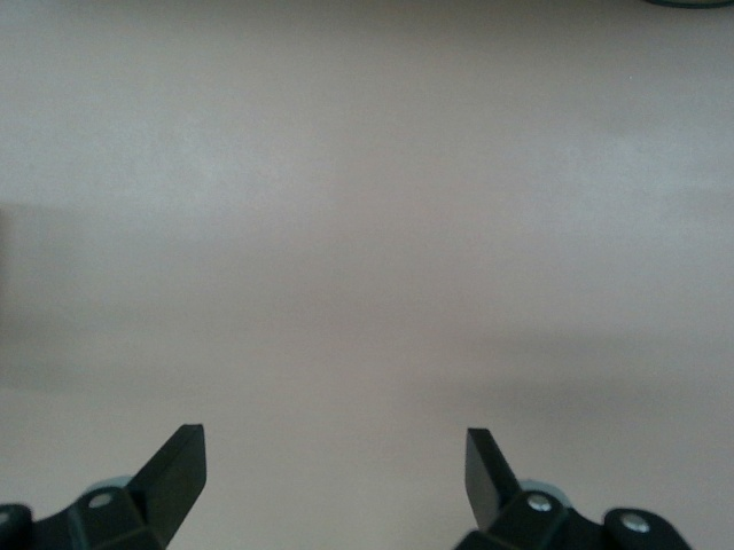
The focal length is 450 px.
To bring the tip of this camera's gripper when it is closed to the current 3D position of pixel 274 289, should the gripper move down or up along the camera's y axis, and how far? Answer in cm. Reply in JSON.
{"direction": "up", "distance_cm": 4.3}

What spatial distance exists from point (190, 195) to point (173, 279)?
11.4cm

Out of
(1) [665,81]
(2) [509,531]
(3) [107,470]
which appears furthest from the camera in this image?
(3) [107,470]

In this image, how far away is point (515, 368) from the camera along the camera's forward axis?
59.5cm

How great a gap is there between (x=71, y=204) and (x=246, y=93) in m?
0.278

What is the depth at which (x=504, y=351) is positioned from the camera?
0.594 metres

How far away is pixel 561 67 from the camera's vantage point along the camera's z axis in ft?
1.838

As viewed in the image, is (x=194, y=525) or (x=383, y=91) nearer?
(x=383, y=91)

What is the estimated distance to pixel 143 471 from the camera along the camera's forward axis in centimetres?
11.8

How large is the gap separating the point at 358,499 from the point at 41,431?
45.4 centimetres

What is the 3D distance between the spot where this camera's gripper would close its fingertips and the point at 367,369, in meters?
0.441

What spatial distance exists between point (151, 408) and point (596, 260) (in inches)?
24.98

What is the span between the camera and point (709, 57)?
55.5 centimetres

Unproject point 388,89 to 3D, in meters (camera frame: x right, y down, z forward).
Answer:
(0.023, -0.240, 0.569)

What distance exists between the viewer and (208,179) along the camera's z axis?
58.2 centimetres

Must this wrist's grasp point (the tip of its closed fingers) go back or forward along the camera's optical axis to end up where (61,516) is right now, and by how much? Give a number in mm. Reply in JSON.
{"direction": "back", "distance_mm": 58}

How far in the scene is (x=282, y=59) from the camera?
567 mm

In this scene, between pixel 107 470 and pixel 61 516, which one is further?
pixel 107 470

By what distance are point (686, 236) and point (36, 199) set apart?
863mm

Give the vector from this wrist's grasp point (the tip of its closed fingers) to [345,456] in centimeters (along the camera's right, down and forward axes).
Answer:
(-2.3, 18.9, 44.7)

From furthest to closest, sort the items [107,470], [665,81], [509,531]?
[107,470] → [665,81] → [509,531]

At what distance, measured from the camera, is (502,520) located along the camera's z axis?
100 mm

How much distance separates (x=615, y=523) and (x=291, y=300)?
52.3 centimetres

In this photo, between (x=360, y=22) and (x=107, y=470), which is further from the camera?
(x=107, y=470)

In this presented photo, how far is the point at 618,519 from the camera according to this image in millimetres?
97

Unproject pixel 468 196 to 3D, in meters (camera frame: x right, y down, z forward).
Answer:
(0.128, -0.105, 0.578)

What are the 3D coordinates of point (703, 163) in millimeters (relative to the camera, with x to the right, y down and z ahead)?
(430, -146, 566)
